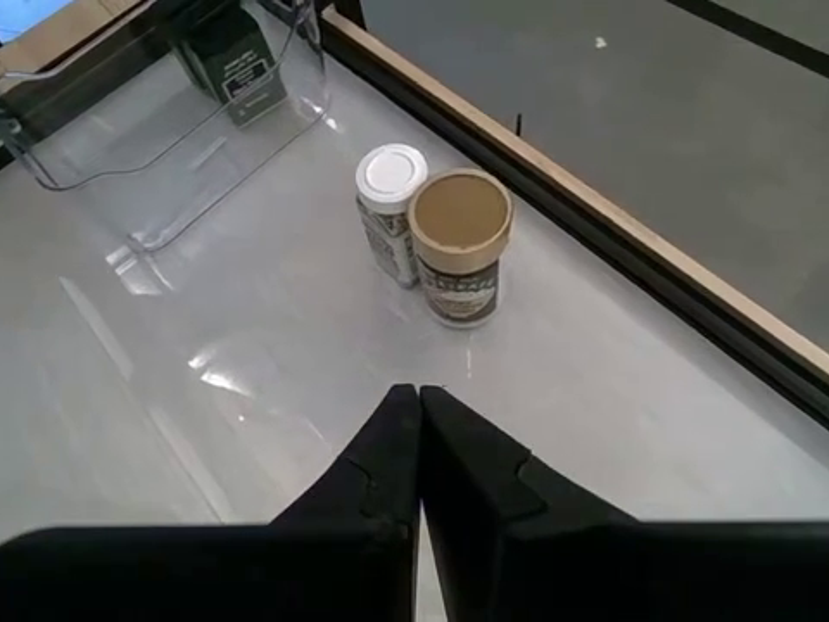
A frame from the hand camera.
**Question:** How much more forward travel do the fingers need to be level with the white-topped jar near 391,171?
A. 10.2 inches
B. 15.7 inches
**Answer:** A. 10.2 inches

